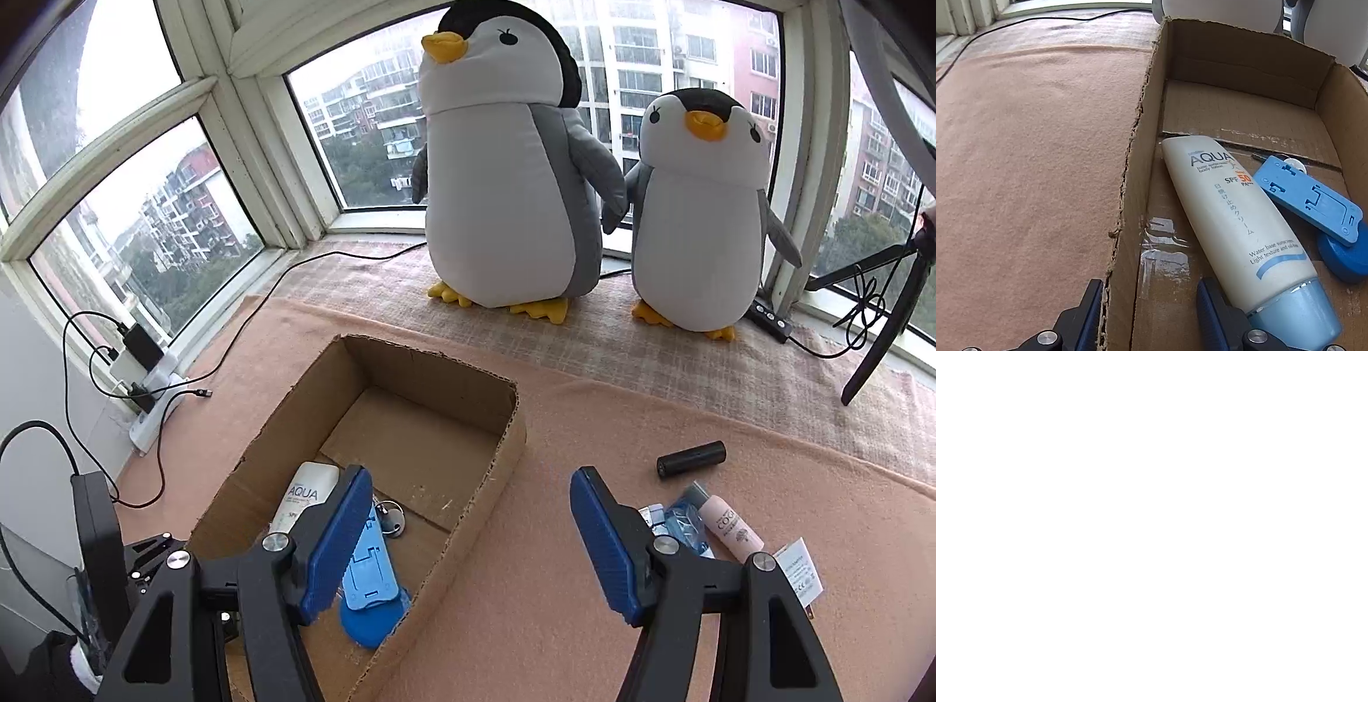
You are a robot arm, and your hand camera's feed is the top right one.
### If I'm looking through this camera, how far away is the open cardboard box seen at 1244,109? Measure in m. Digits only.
0.21

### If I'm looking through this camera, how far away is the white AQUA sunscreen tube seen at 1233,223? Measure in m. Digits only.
0.11

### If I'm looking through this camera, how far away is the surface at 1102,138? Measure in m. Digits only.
0.19

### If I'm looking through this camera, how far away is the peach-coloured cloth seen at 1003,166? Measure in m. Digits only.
0.17

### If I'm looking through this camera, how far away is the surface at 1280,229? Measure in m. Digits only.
0.11

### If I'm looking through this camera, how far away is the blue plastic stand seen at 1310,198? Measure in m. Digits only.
0.14

